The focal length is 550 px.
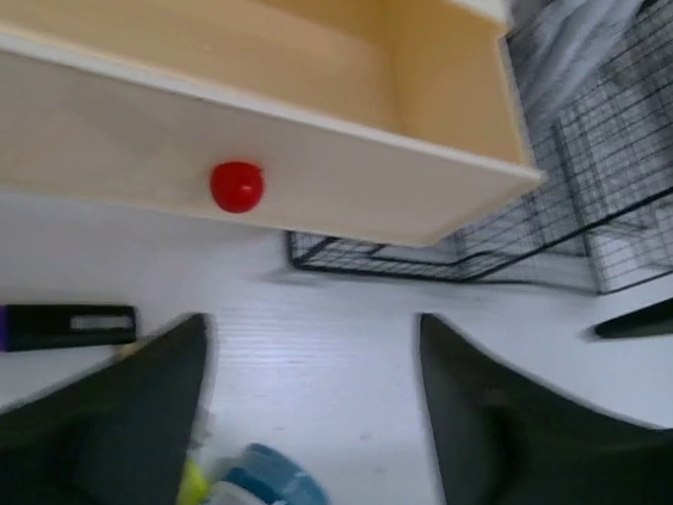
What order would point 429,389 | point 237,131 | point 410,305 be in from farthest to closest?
point 410,305
point 237,131
point 429,389

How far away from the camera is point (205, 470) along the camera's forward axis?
0.34 m

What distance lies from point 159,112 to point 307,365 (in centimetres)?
28.1

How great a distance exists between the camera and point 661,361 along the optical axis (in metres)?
0.65

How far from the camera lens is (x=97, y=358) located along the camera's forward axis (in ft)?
1.08

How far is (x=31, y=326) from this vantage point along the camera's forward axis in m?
0.30

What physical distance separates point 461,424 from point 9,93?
135mm

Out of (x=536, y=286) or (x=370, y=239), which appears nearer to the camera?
(x=370, y=239)

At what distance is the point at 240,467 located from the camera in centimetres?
31.3

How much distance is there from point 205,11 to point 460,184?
138mm

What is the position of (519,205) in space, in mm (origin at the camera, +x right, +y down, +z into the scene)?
(201, -51, 606)

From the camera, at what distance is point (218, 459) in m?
0.35

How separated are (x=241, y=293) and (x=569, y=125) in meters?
0.53

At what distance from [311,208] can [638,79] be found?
2.711 feet

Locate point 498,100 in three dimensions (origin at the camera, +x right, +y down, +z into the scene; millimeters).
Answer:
(68, -64, 232)

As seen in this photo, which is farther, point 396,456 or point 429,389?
point 396,456

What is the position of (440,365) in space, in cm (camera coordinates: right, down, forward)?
(2.0, 2.2, 10.6)

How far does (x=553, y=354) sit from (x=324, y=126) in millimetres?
464

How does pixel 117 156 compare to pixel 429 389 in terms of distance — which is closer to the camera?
pixel 429 389

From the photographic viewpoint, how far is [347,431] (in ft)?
1.32

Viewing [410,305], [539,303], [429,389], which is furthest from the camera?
[539,303]

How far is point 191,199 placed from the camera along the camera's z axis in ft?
0.66

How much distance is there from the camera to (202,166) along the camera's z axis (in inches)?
7.13
